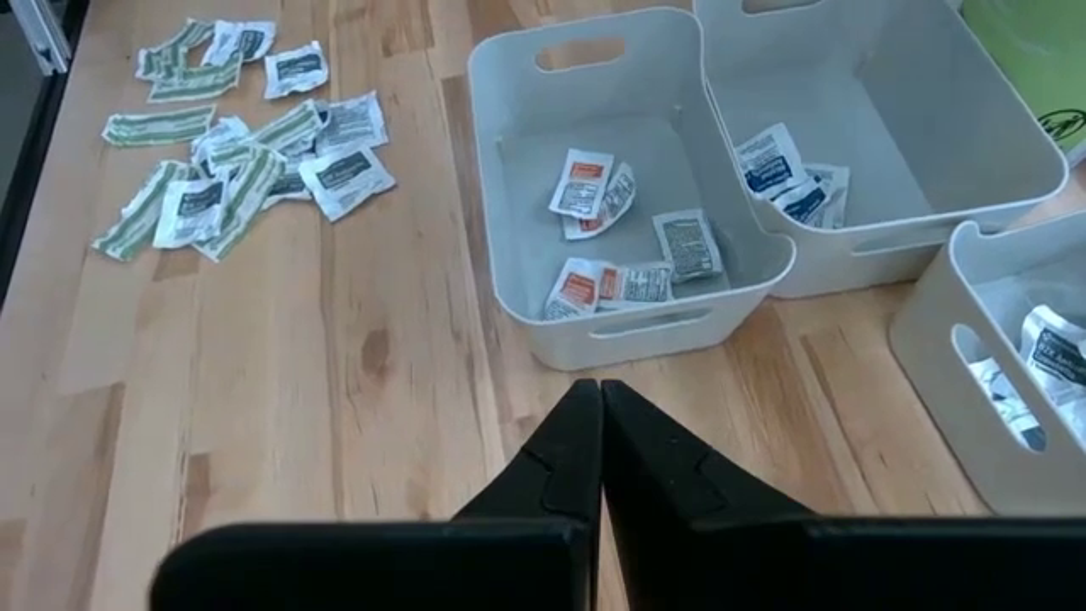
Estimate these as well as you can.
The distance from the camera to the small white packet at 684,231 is 34 cm.
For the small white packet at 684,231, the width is 3 cm.
